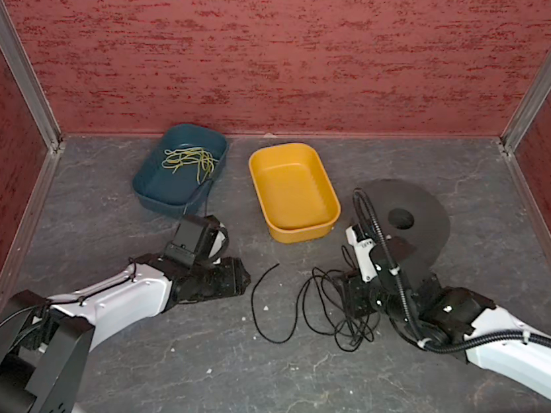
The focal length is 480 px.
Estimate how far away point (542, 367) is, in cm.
50.4
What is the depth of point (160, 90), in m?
1.157
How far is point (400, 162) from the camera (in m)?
1.192
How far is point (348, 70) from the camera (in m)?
1.098
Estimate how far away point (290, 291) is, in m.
0.969
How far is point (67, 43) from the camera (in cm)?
106.9
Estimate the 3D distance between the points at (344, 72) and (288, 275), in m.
0.482
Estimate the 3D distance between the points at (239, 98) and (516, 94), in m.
0.677
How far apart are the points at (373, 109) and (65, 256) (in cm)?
80.0
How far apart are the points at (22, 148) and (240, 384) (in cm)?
74.7
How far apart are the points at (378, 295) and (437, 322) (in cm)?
12.8
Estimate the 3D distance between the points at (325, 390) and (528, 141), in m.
0.819
